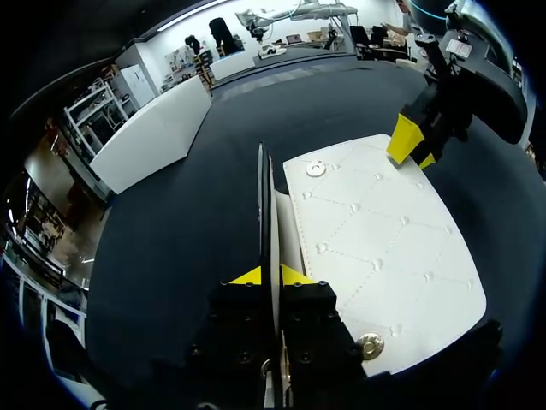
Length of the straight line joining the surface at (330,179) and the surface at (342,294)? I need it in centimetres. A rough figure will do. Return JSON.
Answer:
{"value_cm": 11}
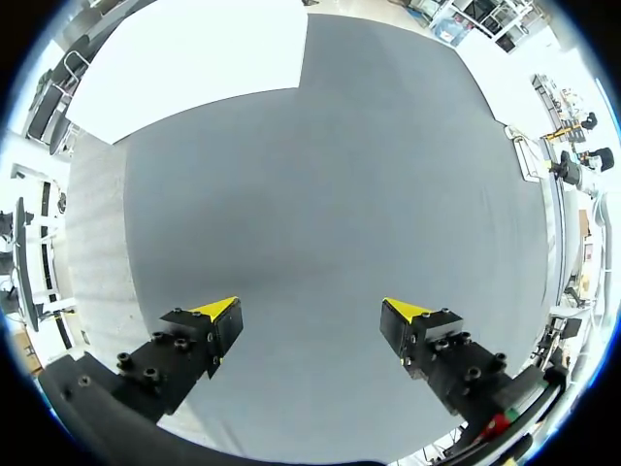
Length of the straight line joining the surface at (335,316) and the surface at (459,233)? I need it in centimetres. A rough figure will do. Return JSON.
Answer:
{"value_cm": 26}
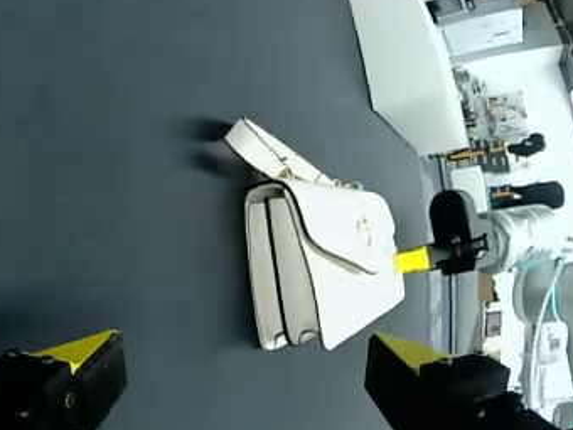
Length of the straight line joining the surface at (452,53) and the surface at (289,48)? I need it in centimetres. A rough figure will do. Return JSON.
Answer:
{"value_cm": 548}
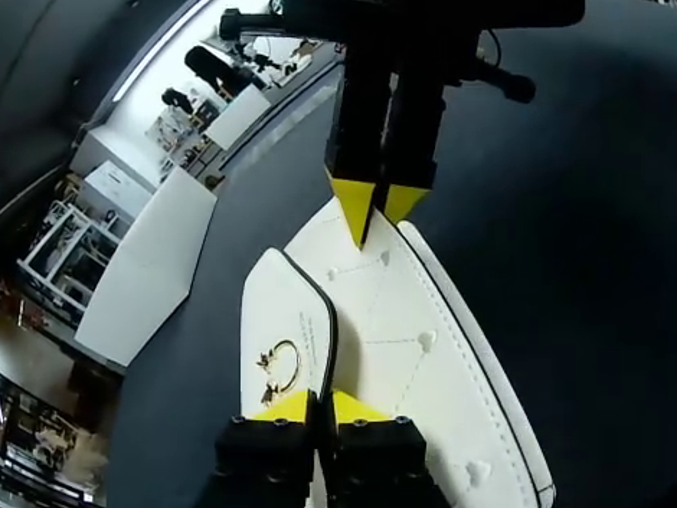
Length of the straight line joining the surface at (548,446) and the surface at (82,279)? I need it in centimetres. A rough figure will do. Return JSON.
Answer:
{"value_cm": 434}
